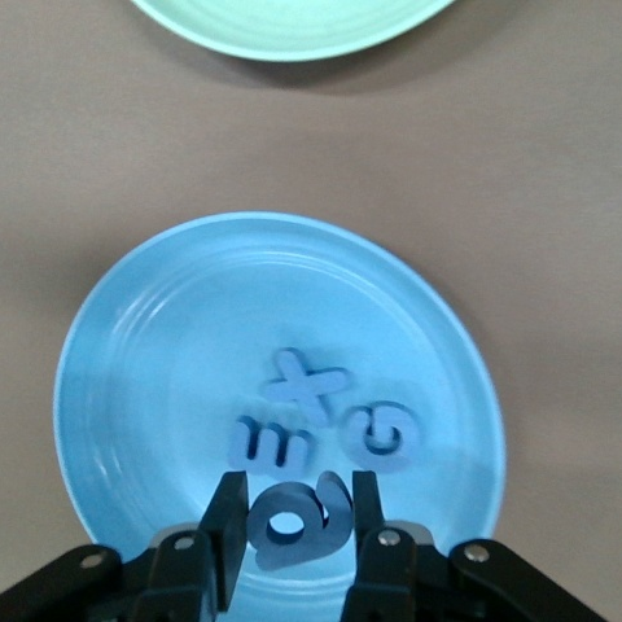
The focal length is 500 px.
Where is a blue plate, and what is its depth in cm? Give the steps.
Location: (178, 337)
Edge pixels: (56, 388), (489, 379)
Apparent size = √((489 − 56)² + (388 − 379)²) = 433 px
Actual size ≈ 19.8 cm
Depth = focal length × actual size / apparent size = 500 × 19.8 / 433 = 22.9 cm
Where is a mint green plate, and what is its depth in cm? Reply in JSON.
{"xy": [249, 29], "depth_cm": 20.6}
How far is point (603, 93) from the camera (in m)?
0.192
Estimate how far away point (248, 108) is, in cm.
22.1
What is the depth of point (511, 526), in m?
0.224
